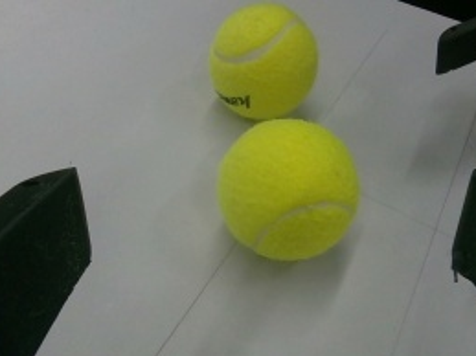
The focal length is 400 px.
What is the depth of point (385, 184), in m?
0.244
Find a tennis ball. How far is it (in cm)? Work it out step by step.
Pixel: (287, 188)
Endpoints: (217, 189), (357, 189)
Apparent size = 357 − 217 = 140 px
Real size ≈ 6.1 cm
Distance = focal length × real size / apparent size = 400 × 6.1 / 140 = 17.4 cm
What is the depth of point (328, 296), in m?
0.196
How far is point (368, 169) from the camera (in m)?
0.250
